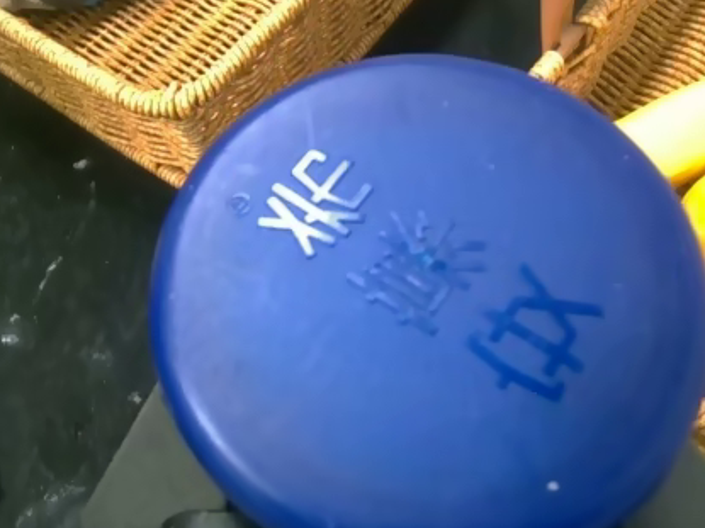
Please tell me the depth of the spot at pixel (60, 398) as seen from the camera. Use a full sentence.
The spot at pixel (60, 398) is at a depth of 222 millimetres.

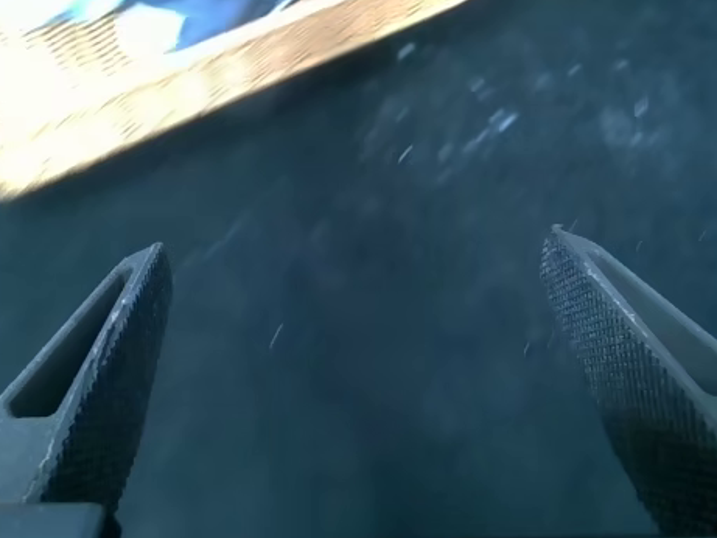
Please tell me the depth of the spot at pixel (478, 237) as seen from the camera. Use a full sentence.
The spot at pixel (478, 237) is at a depth of 360 millimetres.

